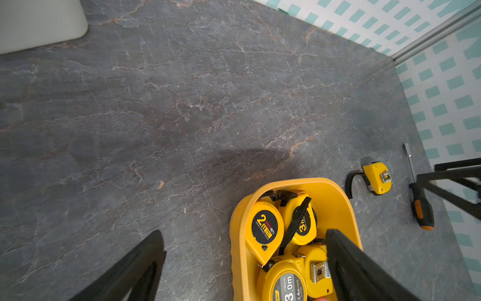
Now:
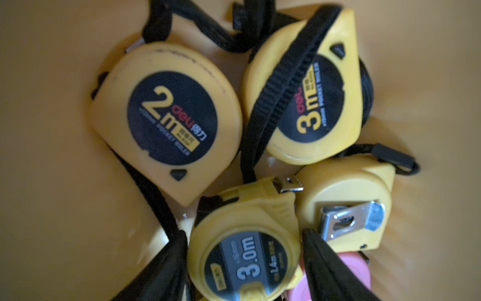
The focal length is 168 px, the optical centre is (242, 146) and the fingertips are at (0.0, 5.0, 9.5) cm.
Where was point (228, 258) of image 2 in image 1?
[281, 288]
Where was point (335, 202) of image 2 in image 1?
[314, 261]
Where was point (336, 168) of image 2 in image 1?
[311, 247]
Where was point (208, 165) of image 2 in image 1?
[273, 243]
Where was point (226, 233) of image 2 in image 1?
[281, 273]
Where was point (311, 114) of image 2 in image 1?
[302, 225]
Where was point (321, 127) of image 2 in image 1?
[306, 230]
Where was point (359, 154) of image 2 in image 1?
[317, 242]
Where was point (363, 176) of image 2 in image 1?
[320, 249]
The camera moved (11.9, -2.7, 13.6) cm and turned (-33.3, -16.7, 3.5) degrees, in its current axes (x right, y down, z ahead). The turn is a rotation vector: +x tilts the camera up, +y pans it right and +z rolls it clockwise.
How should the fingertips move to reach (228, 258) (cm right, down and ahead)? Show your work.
In image 1: (281, 288)
Lens distortion: small
Without the rotation = (281, 288) rotated by (33.3, 16.7, -3.5) degrees = (327, 169)
Parallax in x = 327 - 228 = 99 px
Pixels from centre = 327 - 242 = 85 px
Depth = (focal length × move right - pixels from centre × move ahead) / parallax = (168 × 11.9 - 85 × 13.6) / 99 = (1999.2 - 1156) / 99 = 843.2 / 99 = 8.5 cm
Right of the camera ≈ -0.8 cm
Down from the camera ≈ 5.3 cm
Offset = (right, down, depth) - fingertips = (-0.8, 5.3, 8.5) - (0.0, 5.0, 9.5) = (-0.8, 0.3, -1.0) cm
Between the fingers? yes
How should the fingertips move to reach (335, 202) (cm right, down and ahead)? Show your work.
In image 1: (314, 261)
Lens distortion: small, but non-square pixels can throw off triangulation
Depth ≈ 9.1 cm
Right of the camera ≈ 5.0 cm
Down from the camera ≈ 2.8 cm
Offset = (right, down, depth) - fingertips = (5.0, 2.8, 9.1) - (0.0, 5.0, 9.5) = (5.0, -2.2, -0.4) cm
Between the fingers? no
